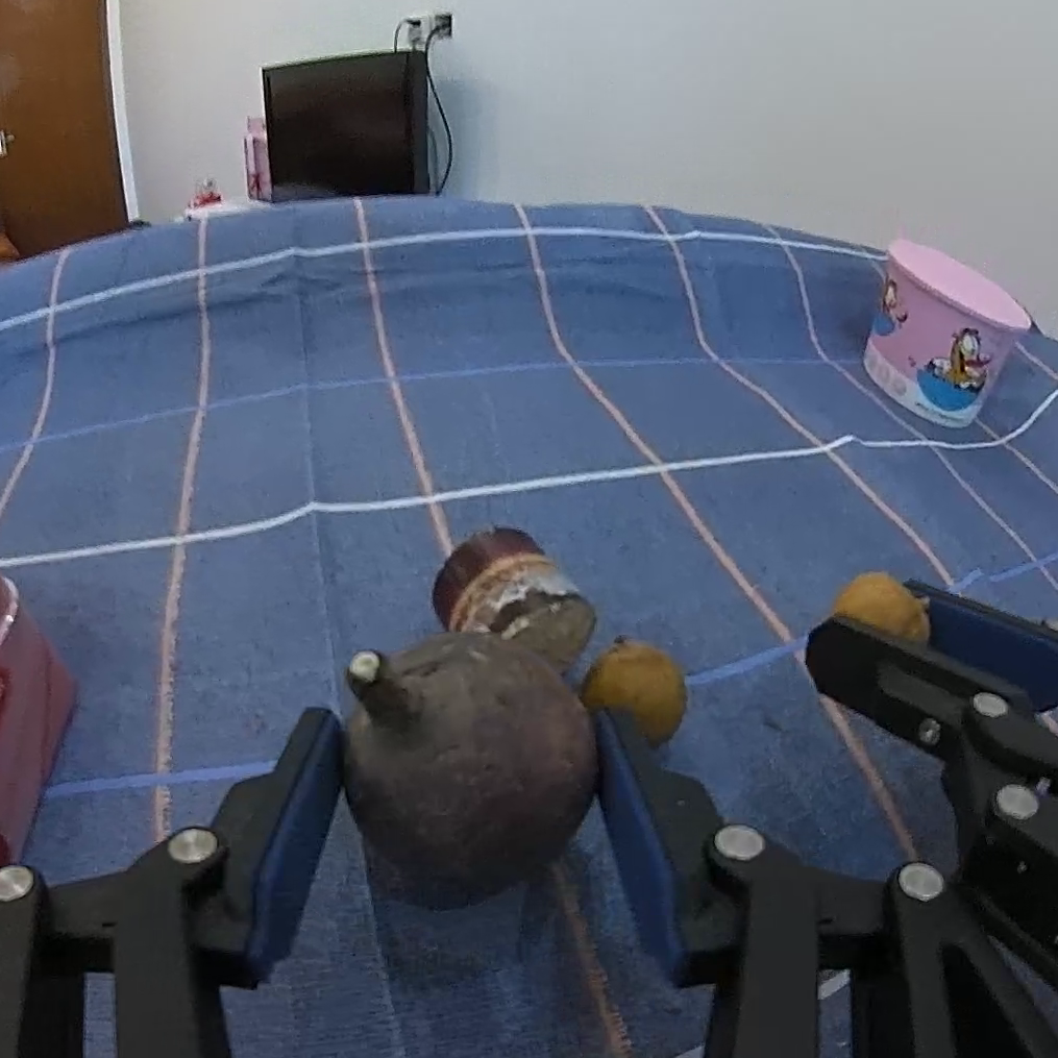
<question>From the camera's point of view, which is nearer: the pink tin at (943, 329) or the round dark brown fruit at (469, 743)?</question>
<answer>the round dark brown fruit</answer>
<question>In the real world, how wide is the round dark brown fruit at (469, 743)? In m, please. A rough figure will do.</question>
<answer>approximately 0.04 m</answer>
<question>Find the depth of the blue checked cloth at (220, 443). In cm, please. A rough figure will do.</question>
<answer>approximately 24 cm</answer>
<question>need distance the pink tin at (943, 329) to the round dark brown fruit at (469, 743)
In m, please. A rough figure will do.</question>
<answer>approximately 0.35 m</answer>
